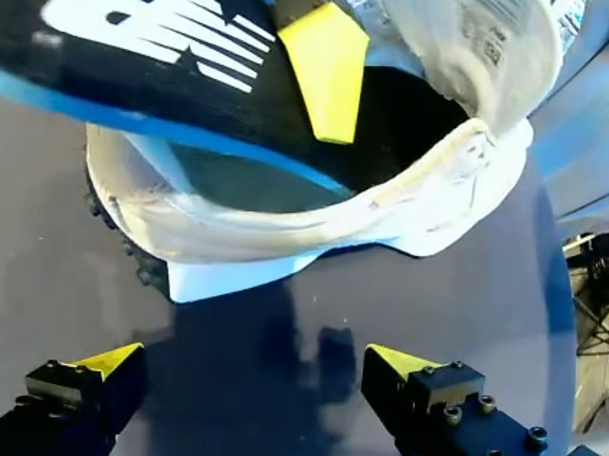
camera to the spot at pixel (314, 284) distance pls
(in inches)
6.9
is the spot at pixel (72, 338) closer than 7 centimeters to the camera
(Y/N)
N
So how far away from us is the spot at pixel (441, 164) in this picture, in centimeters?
8.9
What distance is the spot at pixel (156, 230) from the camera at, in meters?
0.088
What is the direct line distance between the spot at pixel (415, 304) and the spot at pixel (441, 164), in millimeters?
123
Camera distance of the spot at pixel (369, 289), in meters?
0.181
